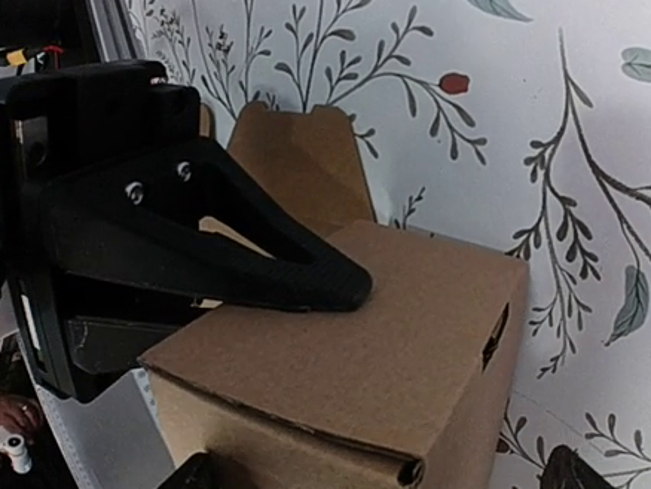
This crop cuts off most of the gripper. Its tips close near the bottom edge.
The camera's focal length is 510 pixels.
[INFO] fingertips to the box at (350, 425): 2.3 centimeters
